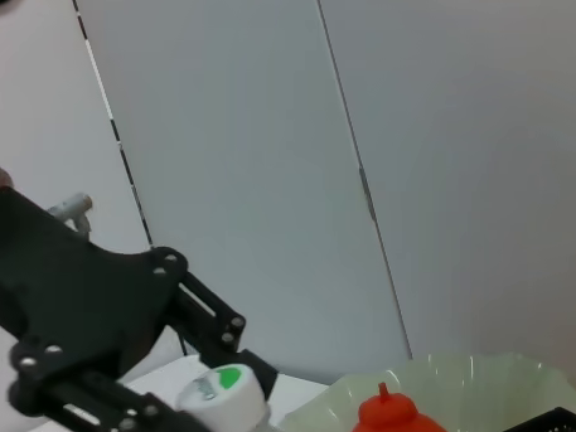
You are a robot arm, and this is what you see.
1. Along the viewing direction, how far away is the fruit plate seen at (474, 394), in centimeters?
58.2 cm
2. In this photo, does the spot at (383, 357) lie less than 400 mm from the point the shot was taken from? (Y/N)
N
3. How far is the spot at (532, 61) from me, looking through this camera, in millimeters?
488 mm
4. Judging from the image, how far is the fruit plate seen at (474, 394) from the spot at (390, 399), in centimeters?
10.7 cm
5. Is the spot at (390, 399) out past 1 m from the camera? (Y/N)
N
